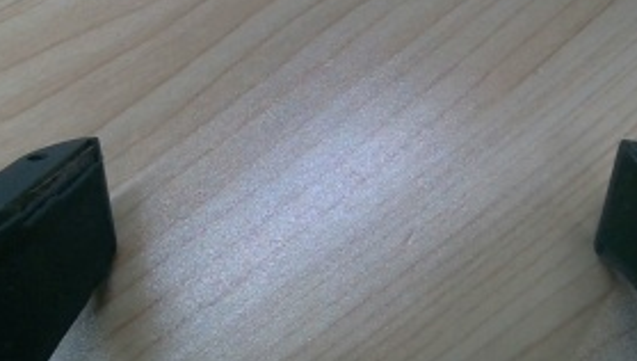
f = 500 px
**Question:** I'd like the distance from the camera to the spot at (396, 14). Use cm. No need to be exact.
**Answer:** About 12 cm

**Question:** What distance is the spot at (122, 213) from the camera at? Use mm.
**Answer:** About 99 mm

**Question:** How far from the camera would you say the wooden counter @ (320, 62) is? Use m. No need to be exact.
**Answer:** About 0.11 m

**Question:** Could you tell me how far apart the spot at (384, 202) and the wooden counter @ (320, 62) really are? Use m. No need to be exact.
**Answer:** About 0.04 m

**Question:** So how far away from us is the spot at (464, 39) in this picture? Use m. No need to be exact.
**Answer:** About 0.11 m

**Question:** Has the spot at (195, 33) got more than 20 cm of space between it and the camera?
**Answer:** No

